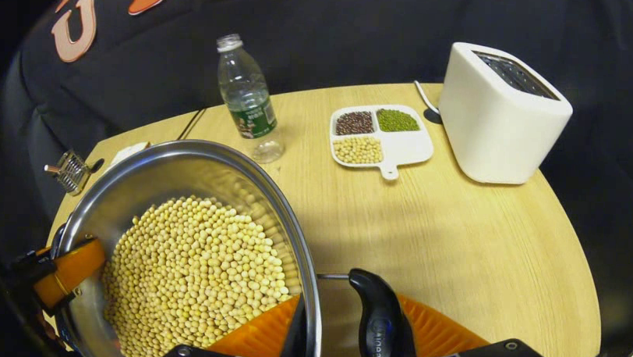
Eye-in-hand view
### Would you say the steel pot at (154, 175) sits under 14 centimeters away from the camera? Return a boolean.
False

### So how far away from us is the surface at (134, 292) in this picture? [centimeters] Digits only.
17.5

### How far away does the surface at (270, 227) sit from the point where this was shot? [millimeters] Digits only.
191

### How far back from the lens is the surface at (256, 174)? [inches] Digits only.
6.3

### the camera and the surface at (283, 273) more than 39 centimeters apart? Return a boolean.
False

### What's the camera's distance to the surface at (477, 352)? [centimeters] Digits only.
5.5

